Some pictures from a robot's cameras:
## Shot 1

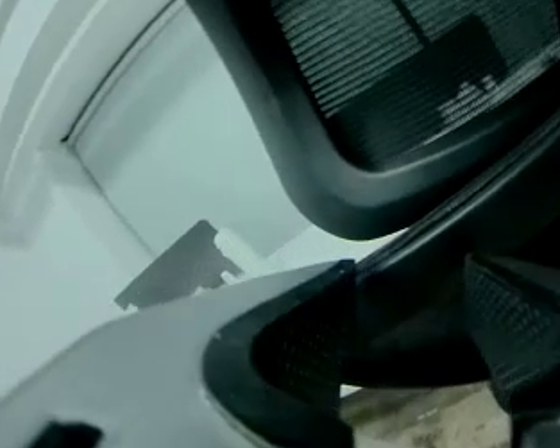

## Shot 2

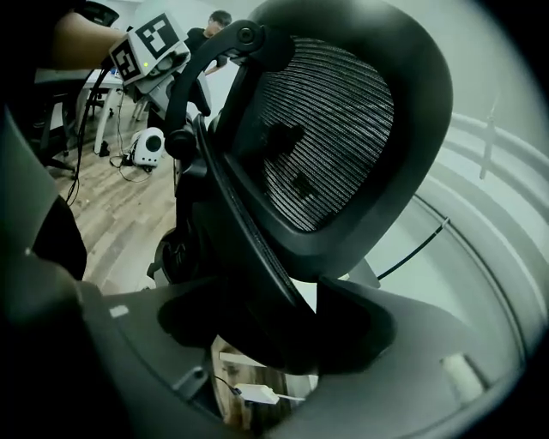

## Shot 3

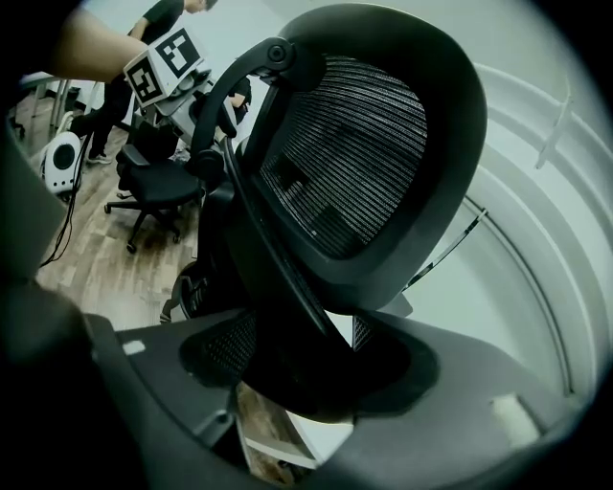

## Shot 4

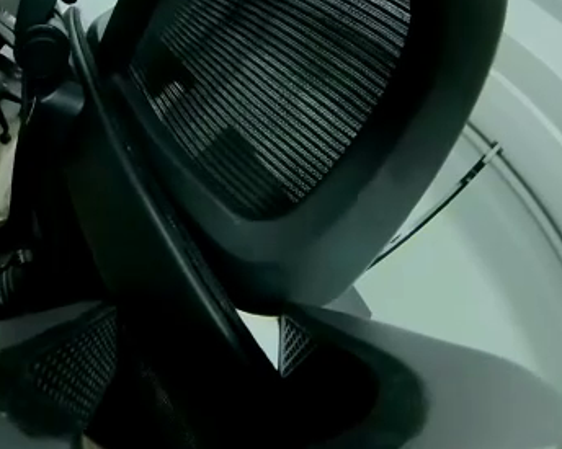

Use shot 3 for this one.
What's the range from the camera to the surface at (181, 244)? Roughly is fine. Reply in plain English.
That's 3 ft.
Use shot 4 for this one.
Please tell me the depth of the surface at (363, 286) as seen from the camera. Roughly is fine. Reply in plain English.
Maybe 3 ft.
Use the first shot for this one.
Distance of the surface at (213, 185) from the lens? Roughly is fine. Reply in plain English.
Depth: 4 ft.
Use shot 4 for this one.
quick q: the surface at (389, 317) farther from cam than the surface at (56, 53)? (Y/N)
Y.
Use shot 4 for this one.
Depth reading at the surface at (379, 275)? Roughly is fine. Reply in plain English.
Maybe 3 ft.
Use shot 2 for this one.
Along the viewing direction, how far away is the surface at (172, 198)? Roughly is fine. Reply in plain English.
It's about 4 ft away.
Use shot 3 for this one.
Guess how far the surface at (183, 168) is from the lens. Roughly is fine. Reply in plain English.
The surface at (183, 168) sits about 3 ft away.
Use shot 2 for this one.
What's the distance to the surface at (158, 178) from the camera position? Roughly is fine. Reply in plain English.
It's about 3 ft away.
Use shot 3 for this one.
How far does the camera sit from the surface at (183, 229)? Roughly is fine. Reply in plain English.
3 ft or so.
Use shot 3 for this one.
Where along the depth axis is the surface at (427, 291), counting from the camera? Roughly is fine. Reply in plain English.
That's 2 ft.
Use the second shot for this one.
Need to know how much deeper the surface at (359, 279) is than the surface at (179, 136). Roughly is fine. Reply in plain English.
Roughly 2 ft.
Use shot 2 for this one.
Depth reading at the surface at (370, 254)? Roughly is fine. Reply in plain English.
That's 3 ft.
